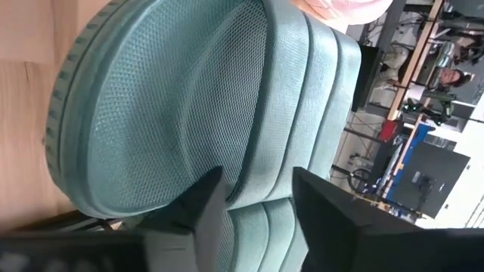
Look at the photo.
### Where does the dark teal-green foam slide seen at 174,105 sit, left or right, with respect to the gripper?
left

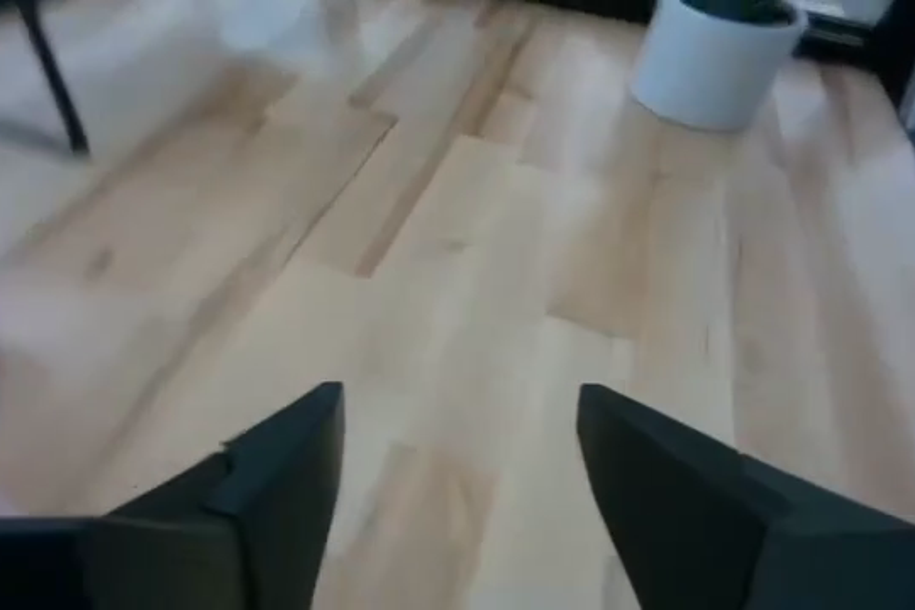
### Where does the white pot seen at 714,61 sit, left or right, with respect to the gripper?
right

